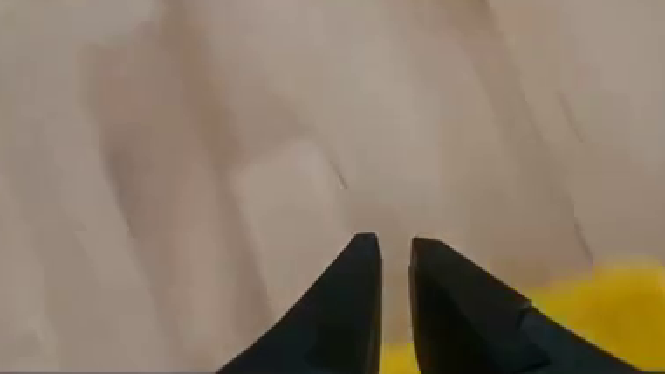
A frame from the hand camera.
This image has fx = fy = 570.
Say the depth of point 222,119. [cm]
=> 25.1cm.
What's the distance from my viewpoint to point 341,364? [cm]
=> 6.0cm.
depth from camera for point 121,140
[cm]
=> 25.6cm.
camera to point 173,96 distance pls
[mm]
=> 255mm.
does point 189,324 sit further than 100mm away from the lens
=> Yes.
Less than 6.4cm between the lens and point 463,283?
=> No.
